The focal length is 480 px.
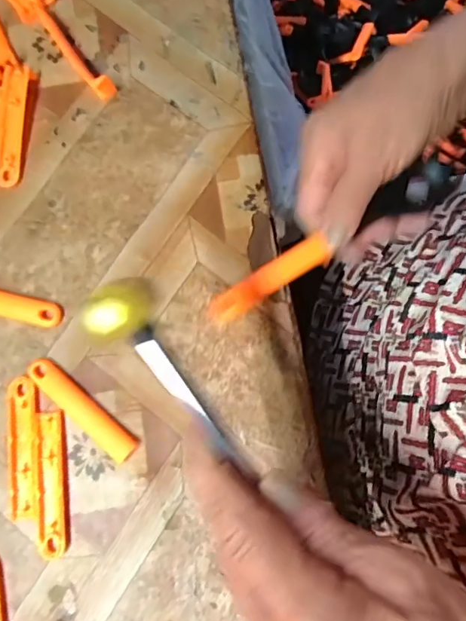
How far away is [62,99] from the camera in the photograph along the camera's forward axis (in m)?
0.314

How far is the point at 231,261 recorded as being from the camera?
28.8 centimetres

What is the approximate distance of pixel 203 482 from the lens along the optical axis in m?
0.181

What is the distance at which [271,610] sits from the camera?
156mm

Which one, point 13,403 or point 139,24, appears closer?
point 13,403

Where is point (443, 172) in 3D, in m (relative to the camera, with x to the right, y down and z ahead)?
(0.134, -0.088, 0.302)

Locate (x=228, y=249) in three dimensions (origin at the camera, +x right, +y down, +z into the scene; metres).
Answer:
(-0.002, -0.036, 0.290)

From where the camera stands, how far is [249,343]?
0.912 feet

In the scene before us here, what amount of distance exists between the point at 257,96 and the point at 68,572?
0.481 metres

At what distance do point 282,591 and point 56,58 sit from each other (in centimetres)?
32.8

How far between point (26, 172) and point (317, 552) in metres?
0.268

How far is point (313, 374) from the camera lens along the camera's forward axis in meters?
0.393

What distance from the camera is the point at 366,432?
1.041 feet

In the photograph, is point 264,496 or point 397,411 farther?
point 397,411

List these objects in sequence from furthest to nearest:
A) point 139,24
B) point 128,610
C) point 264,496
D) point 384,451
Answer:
point 139,24, point 384,451, point 128,610, point 264,496

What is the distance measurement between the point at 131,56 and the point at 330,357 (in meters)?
0.250

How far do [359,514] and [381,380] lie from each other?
9.7cm

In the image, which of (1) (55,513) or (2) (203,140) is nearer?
(1) (55,513)

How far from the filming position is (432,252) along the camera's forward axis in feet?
1.063

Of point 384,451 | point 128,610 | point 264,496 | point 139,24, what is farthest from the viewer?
point 139,24

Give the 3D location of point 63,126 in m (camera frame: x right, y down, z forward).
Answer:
(-0.106, -0.116, 0.311)

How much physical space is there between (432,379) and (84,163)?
0.241 metres

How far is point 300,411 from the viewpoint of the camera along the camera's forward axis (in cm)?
26.9
